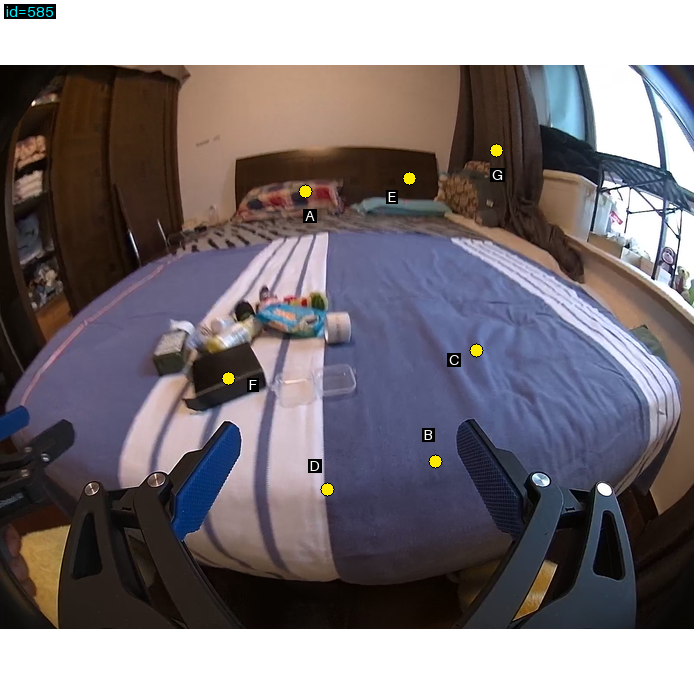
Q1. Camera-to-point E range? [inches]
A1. 63.3

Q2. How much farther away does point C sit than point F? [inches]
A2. 1.9

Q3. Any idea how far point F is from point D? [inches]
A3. 5.3

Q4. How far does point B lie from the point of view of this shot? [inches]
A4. 7.1

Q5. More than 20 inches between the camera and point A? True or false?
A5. true

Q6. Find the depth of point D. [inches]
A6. 6.7

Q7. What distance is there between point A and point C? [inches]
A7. 58.6

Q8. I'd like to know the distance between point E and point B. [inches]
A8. 78.3

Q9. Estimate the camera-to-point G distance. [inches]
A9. 40.6

